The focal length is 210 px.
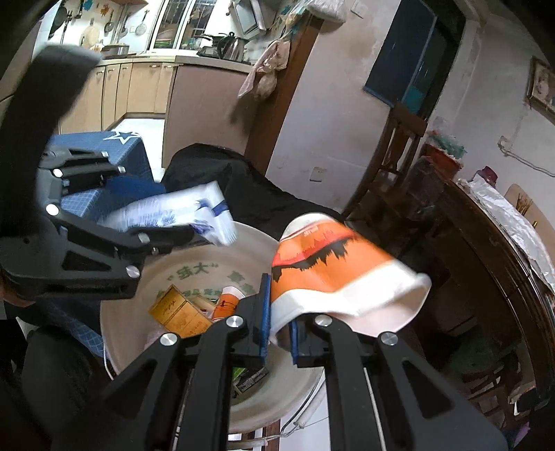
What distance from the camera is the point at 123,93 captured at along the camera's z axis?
5.085ft

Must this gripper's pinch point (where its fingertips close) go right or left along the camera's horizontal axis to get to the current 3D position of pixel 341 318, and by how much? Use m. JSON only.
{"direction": "right", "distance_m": 0.027}

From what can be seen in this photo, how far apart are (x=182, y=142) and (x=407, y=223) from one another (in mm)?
1380

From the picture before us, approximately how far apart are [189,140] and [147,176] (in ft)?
2.03

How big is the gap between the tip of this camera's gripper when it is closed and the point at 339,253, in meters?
0.04

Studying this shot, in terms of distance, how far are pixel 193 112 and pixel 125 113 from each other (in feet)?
6.01

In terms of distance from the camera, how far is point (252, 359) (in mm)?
68

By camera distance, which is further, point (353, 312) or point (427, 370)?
point (353, 312)

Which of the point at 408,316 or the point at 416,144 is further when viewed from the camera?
the point at 416,144

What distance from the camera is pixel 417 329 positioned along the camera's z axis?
71.3 cm

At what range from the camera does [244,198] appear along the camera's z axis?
89.7cm

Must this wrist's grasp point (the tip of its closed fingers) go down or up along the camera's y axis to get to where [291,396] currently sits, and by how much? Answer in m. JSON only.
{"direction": "down", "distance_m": 0.122}

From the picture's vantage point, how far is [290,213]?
1069 mm

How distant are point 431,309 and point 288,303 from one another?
1005mm

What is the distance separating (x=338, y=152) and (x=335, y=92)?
14.09 inches

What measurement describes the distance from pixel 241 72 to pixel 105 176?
1.11 metres

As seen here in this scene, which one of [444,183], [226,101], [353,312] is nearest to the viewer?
[353,312]

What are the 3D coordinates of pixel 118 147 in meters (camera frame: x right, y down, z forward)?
(-0.447, -0.226, 0.428)

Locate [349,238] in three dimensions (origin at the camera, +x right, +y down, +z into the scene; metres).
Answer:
(0.041, 0.006, 0.121)

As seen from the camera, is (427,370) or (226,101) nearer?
(427,370)

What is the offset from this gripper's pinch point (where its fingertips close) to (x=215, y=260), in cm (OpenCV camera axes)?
(-10.1, 1.2, 18.7)

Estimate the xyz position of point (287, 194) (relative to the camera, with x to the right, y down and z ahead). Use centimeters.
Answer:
(3.8, -19.4, 118.0)

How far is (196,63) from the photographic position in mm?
769

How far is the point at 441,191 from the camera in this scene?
400mm

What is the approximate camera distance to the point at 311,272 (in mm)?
110

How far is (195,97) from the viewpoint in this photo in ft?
3.03

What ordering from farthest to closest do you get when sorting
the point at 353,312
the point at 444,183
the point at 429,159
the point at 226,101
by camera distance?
the point at 429,159, the point at 226,101, the point at 444,183, the point at 353,312
